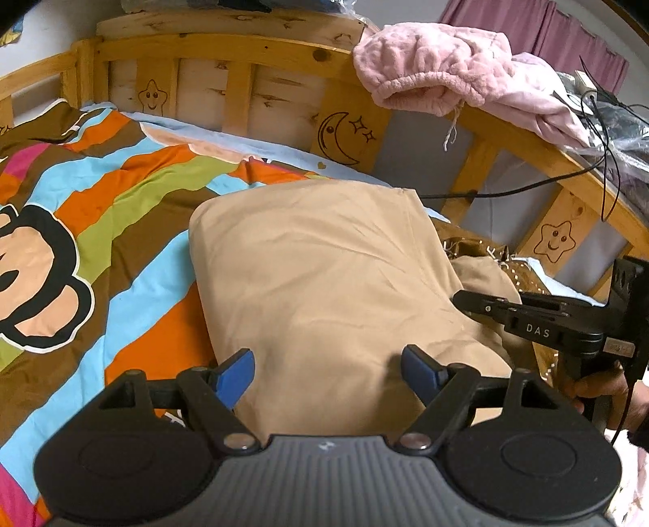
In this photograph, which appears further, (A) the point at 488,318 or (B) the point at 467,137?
(B) the point at 467,137

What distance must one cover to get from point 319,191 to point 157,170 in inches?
11.52

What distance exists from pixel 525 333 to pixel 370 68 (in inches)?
15.96

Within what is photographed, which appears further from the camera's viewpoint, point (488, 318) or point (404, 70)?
point (404, 70)

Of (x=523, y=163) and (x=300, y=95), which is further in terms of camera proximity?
(x=300, y=95)

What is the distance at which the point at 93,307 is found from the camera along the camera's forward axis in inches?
9.38

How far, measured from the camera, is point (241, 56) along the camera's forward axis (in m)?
0.415

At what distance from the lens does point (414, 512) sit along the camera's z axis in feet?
0.126

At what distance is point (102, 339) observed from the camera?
220 millimetres

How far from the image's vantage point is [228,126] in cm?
52.1

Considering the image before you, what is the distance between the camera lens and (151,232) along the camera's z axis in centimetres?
31.7

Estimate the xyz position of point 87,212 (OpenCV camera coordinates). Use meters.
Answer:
(-0.328, -0.093, 0.307)

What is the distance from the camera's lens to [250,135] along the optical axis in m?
0.540

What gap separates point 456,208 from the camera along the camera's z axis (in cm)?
51.0

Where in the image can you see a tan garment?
(324, 283)

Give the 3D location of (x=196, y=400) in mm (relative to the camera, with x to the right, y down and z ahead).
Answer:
(-37, 34, 75)

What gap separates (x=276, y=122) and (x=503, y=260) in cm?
47.3

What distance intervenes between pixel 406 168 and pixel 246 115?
0.318 m
